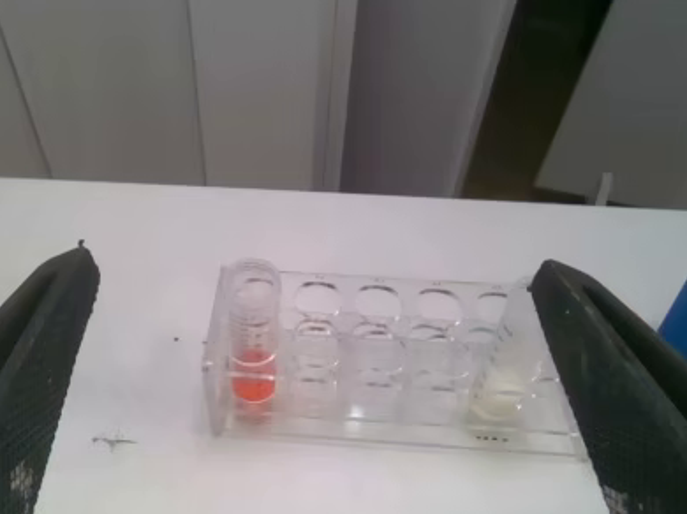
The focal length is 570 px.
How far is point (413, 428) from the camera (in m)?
0.36
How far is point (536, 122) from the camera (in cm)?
183.4
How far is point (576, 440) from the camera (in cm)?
35.3
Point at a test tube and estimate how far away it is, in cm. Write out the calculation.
Position in the image: (254, 291)
Edge pixels: (229, 338), (277, 338)
Apparent span = 277 − 229 = 48 px
Physical span ≈ 2.8 cm
Distance from the camera = focal length × physical span ÷ apparent span = 570 × 2.8 ÷ 48 = 33.2 cm
